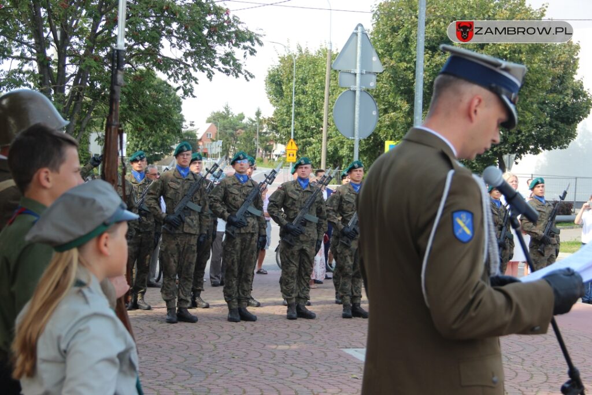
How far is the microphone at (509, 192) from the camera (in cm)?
259.4
